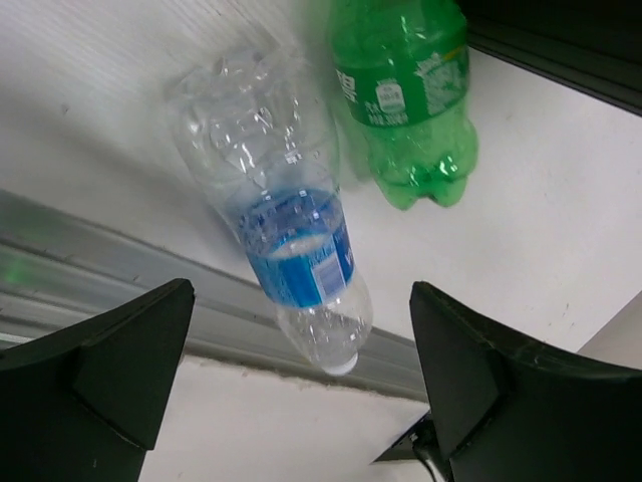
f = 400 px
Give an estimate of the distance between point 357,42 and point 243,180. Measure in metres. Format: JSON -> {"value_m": 0.094}
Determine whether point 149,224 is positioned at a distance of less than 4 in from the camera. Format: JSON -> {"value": false}
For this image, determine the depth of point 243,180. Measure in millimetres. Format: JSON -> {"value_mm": 219}
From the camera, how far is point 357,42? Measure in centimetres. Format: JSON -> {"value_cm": 16.2}
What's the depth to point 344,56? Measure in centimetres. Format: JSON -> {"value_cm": 16.9}
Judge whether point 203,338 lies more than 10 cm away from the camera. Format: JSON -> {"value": true}
